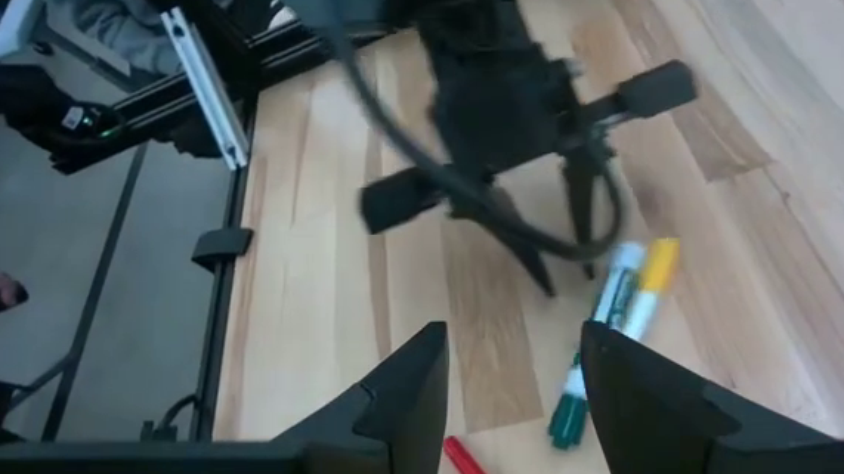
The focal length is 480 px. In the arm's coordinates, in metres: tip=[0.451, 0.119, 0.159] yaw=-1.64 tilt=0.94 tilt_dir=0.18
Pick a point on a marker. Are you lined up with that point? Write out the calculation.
Marker: at (662, 257)
Spot straight below the gripper: (593, 453)
Offset right in the picture ≈ 0.053 m
Offset up in the picture ≈ 0.101 m
Picture right, in the arm's axes = (cos(yaw), sin(yaw)) = (cos(-1.64), sin(-1.64)) = (-0.069, -0.998)
Picture up, in the arm's axes = (-sin(yaw), cos(yaw)) = (0.998, -0.069)
Move = offset right × picture right + offset up × picture up = 0.053 × (-0.069, -0.998) + 0.101 × (0.998, -0.069) = (0.097, -0.060) m
Target = tip + move = (0.451, 0.119) + (0.097, -0.060) = (0.548, 0.059) m
Distance to move = √(0.097² + (-0.060)²) = 0.114 m
Lined up (within 0.02 m)? 0.114 ≥ 0.02, so no
